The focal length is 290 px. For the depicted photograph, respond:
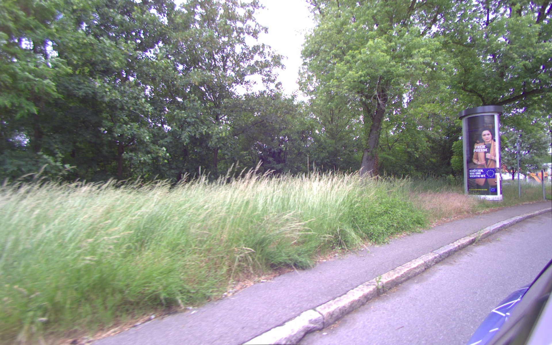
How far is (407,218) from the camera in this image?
700cm

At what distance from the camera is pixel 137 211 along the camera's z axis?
185 inches

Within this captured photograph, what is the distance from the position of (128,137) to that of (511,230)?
46.0ft

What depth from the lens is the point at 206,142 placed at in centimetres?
1407

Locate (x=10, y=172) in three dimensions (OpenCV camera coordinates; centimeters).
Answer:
(-783, 10, 854)

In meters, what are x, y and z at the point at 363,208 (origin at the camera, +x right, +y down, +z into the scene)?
(2.00, 0.82, 6.23)

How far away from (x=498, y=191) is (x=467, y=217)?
209 inches

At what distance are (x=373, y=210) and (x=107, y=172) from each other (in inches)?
508

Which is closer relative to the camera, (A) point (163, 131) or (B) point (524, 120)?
(A) point (163, 131)

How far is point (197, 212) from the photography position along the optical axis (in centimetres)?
591

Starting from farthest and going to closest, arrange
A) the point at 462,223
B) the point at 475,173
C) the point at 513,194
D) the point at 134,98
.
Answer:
1. the point at 513,194
2. the point at 475,173
3. the point at 134,98
4. the point at 462,223

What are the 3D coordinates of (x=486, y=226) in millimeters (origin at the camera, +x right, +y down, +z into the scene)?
(5180, 1337, 6889)

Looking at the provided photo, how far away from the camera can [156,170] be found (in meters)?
14.0

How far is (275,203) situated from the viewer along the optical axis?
6618 mm

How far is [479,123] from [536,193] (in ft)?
17.6

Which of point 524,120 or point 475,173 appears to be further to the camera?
point 524,120

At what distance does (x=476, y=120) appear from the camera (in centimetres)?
1249

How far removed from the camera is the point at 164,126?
14587mm

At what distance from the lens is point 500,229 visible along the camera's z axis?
280 inches

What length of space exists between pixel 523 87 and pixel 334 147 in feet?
38.8

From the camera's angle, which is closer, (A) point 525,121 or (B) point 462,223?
(B) point 462,223

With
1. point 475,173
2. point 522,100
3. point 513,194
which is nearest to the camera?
point 475,173

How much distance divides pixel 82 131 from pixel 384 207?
36.8 feet
